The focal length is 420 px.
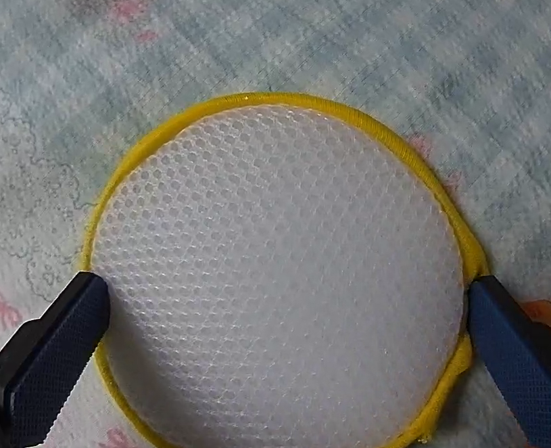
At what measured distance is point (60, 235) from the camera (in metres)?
0.109

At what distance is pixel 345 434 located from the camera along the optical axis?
96 mm

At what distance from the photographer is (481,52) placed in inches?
4.13

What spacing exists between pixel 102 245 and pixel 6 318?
4.6 centimetres

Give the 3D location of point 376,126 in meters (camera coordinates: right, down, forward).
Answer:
(0.025, -0.024, 0.100)

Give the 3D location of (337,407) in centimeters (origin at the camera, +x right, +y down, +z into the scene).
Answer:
(1.5, 4.6, 9.6)

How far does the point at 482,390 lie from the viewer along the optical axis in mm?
99

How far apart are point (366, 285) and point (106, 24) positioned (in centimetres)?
10.8

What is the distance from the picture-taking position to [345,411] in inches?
3.76

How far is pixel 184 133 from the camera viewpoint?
103mm

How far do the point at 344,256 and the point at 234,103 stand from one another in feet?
0.155

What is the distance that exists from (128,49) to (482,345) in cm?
12.8

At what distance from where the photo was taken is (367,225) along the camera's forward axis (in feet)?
0.316

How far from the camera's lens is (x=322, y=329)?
3.77 inches

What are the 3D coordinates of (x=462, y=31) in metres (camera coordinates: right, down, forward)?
(0.056, -0.056, 0.106)

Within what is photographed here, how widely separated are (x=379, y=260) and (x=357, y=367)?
0.087 ft

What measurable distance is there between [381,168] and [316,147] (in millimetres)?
17

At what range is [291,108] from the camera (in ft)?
0.334
